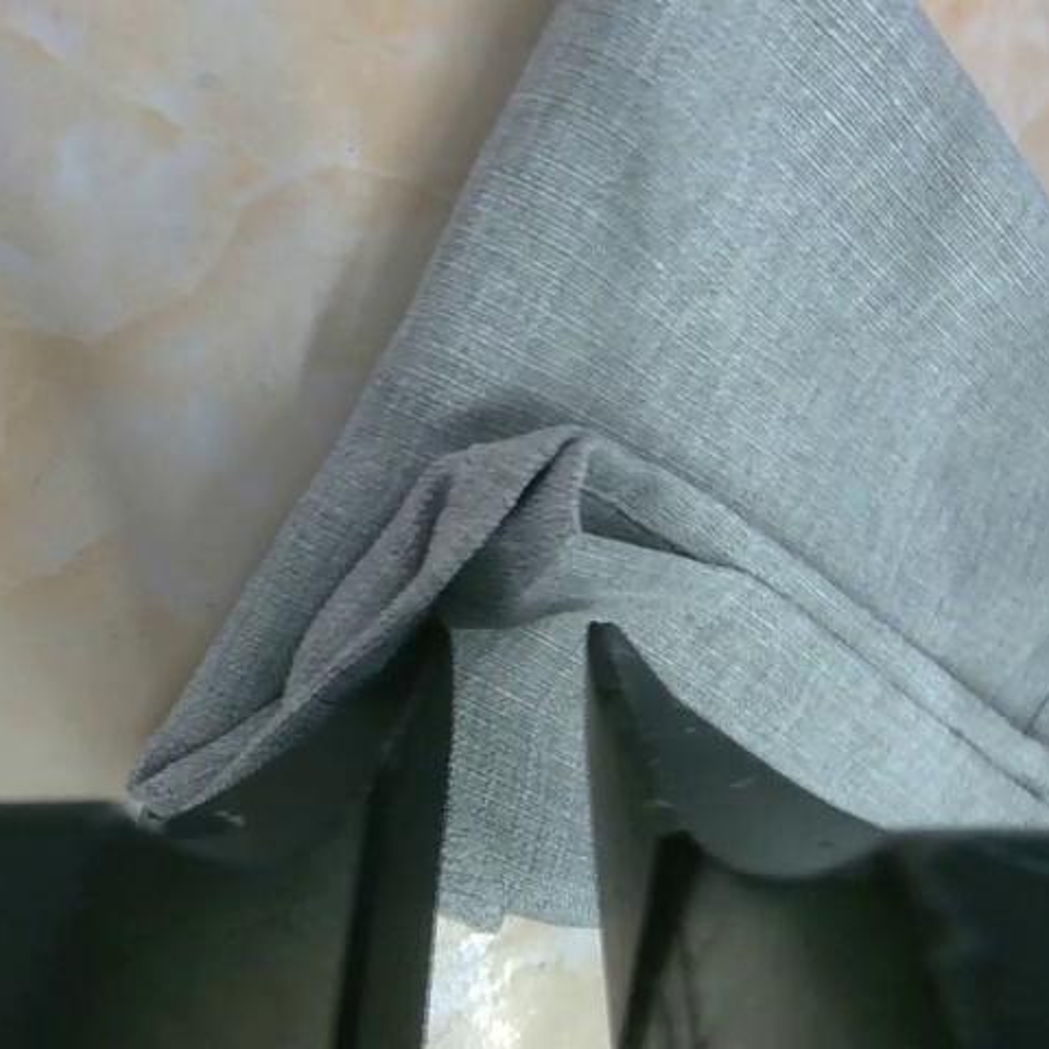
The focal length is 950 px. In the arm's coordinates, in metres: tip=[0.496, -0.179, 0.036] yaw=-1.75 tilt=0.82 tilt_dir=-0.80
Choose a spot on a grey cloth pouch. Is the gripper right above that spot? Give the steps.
Grey cloth pouch: pixel (776, 420)
Spot straight below the gripper: (485, 627)
Offset right in the picture ≈ 0.065 m
Offset up in the picture ≈ 0.031 m
Picture right, in the arm's axes = (cos(yaw), sin(yaw)) = (cos(-1.75), sin(-1.75)) = (-0.178, -0.984)
Picture up, in the arm's axes = (-sin(yaw), cos(yaw)) = (0.984, -0.178)
Move = offset right * picture right + offset up * picture up = 0.065 * (-0.178, -0.984) + 0.031 * (0.984, -0.178) = (0.019, -0.069) m
New position = tip + move = (0.496, -0.179) + (0.019, -0.069) = (0.515, -0.248) m
Distance to move = sqrt(0.019^2 + (-0.069)^2) = 0.072 m
Lined up (within 0.02 m)? 0.072 >= 0.02, so no
